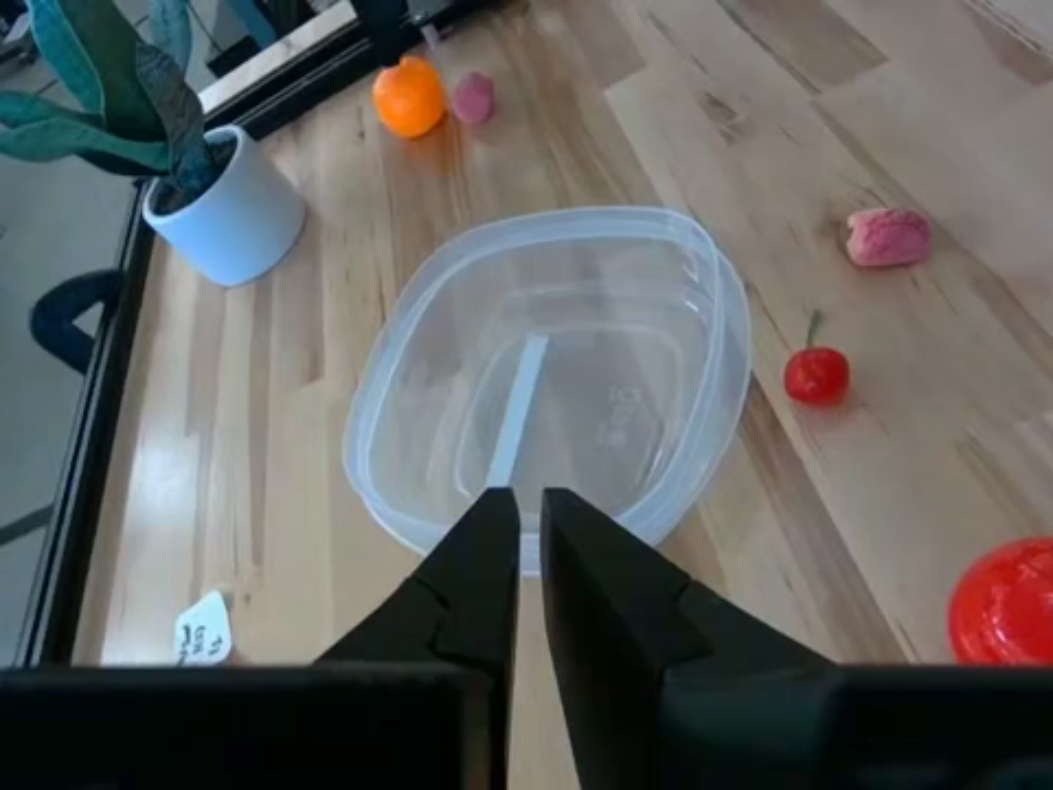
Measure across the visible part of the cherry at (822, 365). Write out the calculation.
Real span: about 2.2 cm
Edge pixels: (796, 351), (850, 380)
Apparent span = sqrt((850 - 796)^2 + (380 - 351)^2) = 61 px
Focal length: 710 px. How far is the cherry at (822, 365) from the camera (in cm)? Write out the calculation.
Distance = focal length * real span / apparent span = 710 * 2.2 / 61 = 25.6 cm
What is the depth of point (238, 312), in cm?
51.3
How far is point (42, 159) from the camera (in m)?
0.414
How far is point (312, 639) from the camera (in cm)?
32.9
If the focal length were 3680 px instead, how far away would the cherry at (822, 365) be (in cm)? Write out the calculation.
Distance = focal length * real span / apparent span = 3680 * 2.2 / 61 = 132.7 cm
